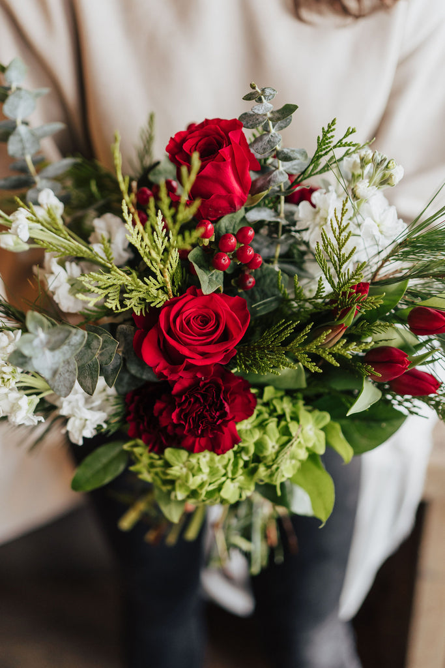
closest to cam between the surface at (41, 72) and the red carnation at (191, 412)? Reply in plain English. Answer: The red carnation at (191, 412) is closer to the camera.
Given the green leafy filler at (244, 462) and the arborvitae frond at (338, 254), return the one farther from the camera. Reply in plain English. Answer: That's the green leafy filler.
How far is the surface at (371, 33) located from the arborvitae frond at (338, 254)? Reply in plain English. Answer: Close to 26.7 cm.
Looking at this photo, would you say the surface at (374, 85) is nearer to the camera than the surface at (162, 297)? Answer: No.
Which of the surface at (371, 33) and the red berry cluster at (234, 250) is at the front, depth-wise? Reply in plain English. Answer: The red berry cluster at (234, 250) is closer to the camera.
